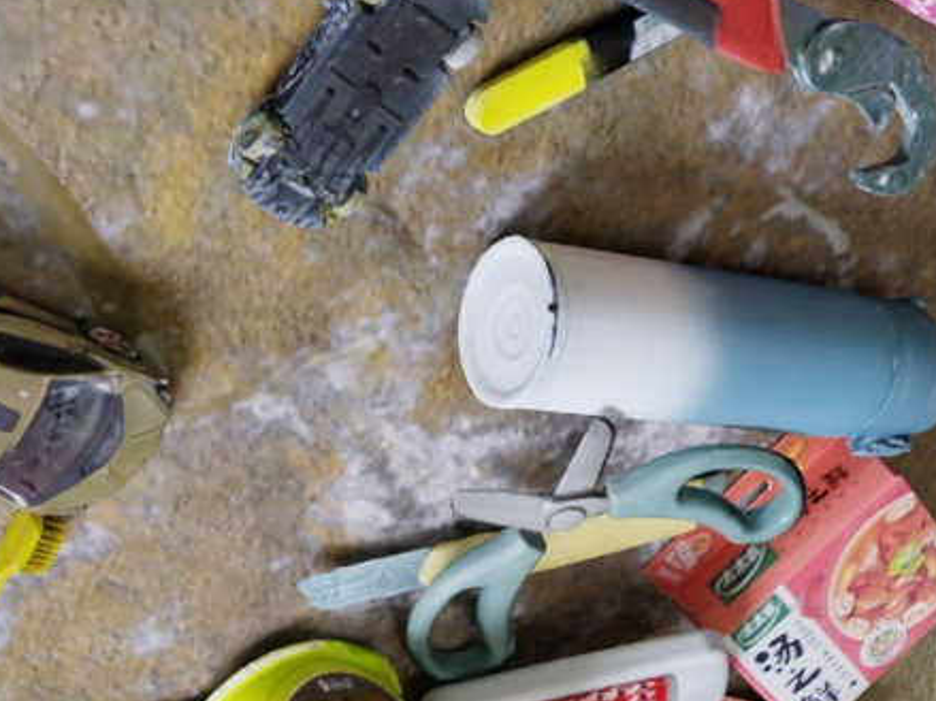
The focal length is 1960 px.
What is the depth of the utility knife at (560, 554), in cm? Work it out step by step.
Edge pixels: (298, 592), (686, 522)
True size across the line of sight ≈ 16.5 cm
Size in pixels = √((686 - 298)² + (592 - 522)²) = 394 px
Distance from the camera = focal length × true size / size in pixels = 1960 × 16.5 / 394 = 82.1 cm
